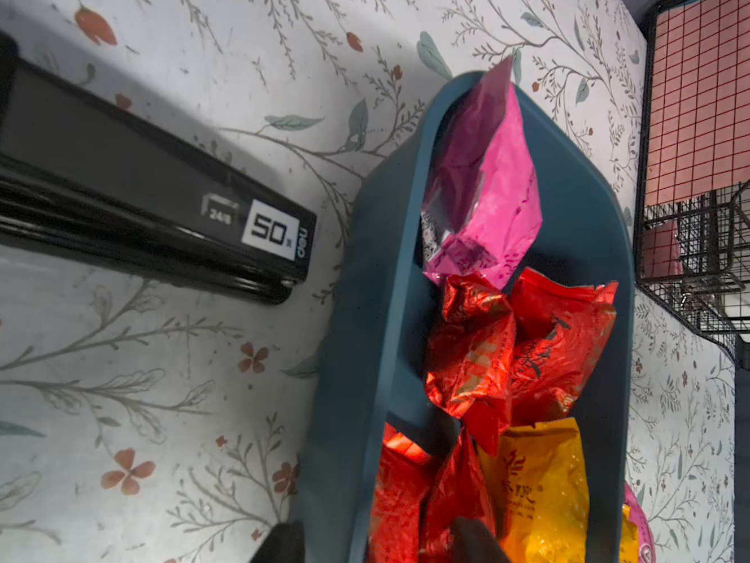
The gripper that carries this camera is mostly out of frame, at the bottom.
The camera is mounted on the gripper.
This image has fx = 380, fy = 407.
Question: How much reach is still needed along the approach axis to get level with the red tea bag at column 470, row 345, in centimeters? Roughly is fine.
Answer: 8 cm.

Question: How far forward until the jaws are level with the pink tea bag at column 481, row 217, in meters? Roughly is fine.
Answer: 0.07 m.

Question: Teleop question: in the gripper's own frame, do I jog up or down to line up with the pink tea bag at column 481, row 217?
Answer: Up.

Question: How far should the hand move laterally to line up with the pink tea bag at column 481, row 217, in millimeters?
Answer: 36 mm right.

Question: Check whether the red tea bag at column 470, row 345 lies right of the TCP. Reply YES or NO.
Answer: YES.

